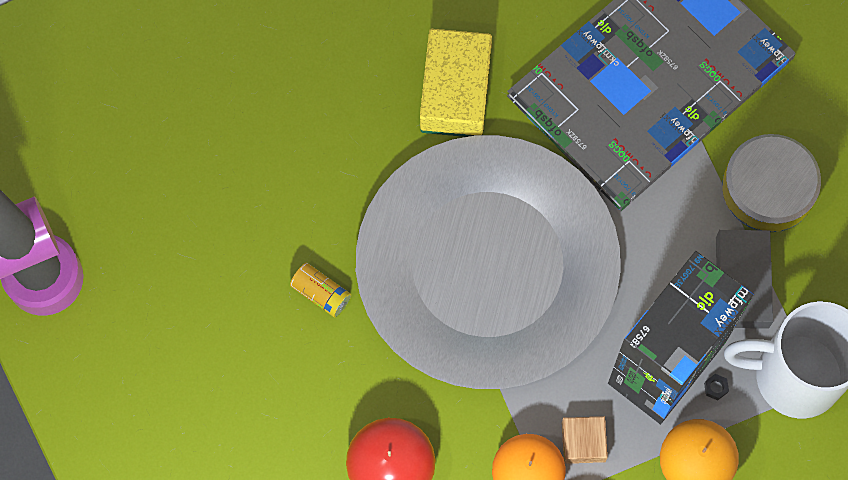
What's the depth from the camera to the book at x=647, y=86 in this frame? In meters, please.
Maybe 1.74 meters.
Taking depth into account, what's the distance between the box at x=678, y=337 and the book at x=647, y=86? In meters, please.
approx 0.32 meters
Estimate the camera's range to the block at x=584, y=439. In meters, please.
About 1.63 meters.
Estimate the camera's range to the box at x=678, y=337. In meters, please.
Somewhere near 1.52 meters.
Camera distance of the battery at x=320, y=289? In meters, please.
That's 1.68 meters.
